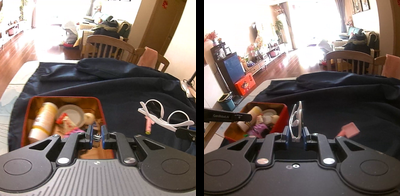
The depth at point (316, 8) is 3.5 m.
Going straight from point (297, 48) to the tin at (283, 112) covers 4.7 m.
The estimated distance from point (316, 8) to point (242, 33) is 3.1 m.
